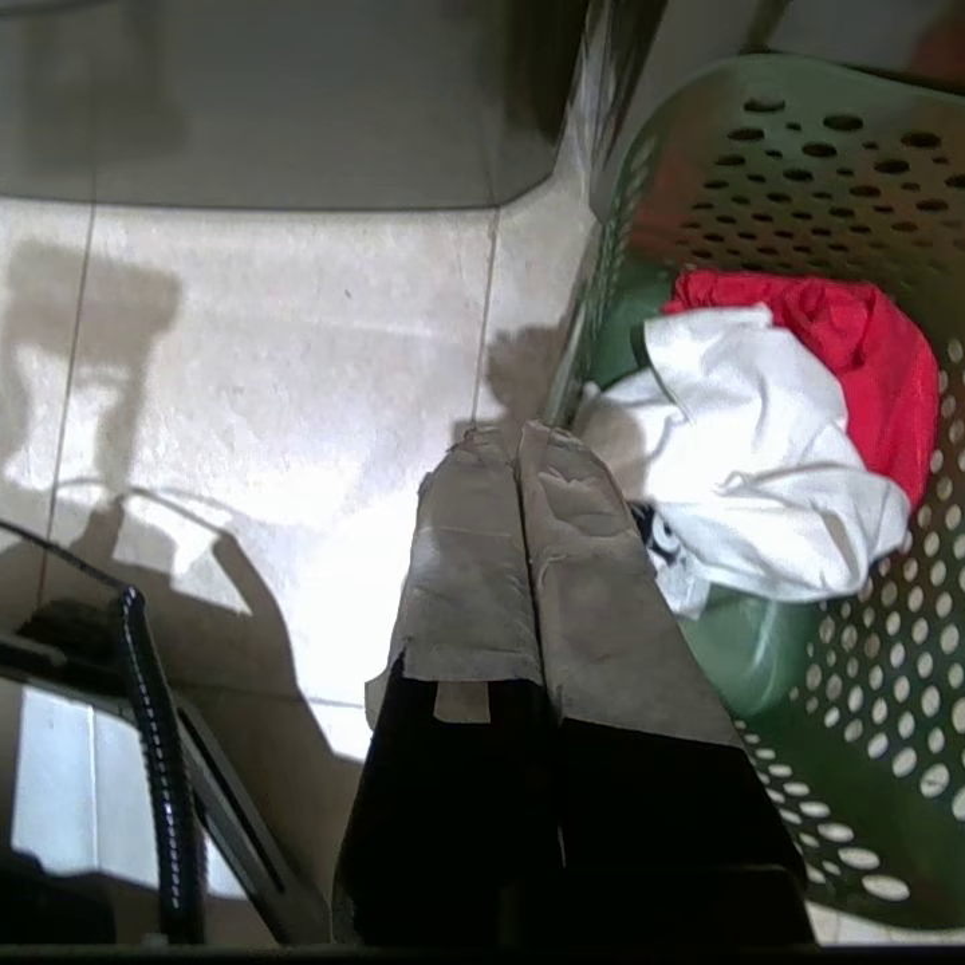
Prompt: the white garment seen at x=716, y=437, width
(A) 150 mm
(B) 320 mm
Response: A

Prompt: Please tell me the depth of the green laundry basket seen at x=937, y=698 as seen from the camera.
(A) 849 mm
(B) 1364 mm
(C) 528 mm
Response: C

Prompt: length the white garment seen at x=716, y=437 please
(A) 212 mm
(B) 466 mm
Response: A

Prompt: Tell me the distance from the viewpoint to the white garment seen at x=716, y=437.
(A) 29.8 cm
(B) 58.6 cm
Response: B

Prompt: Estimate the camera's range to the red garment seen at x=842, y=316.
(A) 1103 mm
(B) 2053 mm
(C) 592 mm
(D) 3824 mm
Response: C

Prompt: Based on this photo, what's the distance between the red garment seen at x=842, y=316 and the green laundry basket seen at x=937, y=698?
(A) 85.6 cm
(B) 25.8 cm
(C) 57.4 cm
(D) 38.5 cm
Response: B

